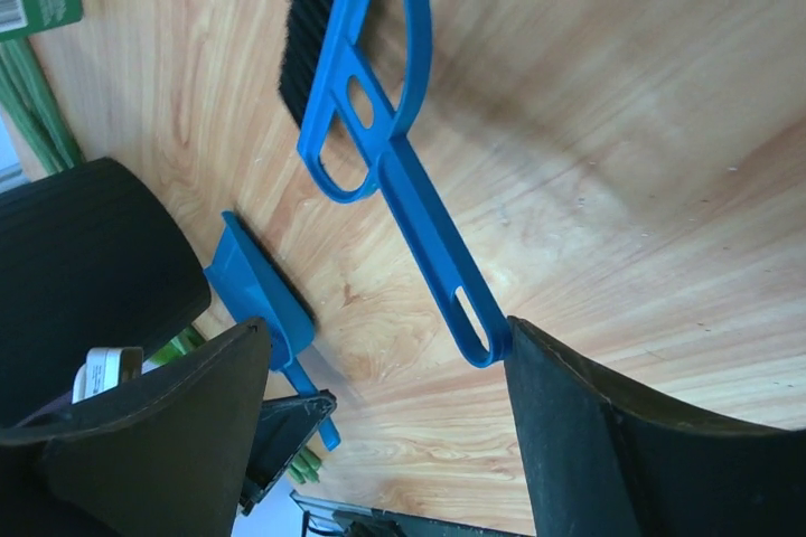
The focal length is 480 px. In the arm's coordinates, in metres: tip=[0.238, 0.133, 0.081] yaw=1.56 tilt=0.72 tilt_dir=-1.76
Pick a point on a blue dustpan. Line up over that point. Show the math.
Blue dustpan: pixel (251, 290)
Going straight down, the gripper lands at: (489, 217)
Error right in the image: about -0.164 m
Error up in the image: about -0.134 m
Image right, in the arm's axes = (cos(yaw), sin(yaw)) = (cos(1.56), sin(1.56)) = (0.011, 1.000)
Image up, in the arm's axes = (-sin(yaw), cos(yaw)) = (-1.000, 0.011)
Move = error right * image right + error up * image up = -0.164 * (0.011, 1.000) + (-0.134) * (-1.000, 0.011) = (0.132, -0.165) m
Target = tip + move = (0.238, 0.133) + (0.132, -0.165) = (0.370, -0.032) m
Length of the move = sqrt(0.132^2 + (-0.165)^2) = 0.211 m
Lined up to begin with (within 0.02 m)? 0.211 >= 0.02, so no
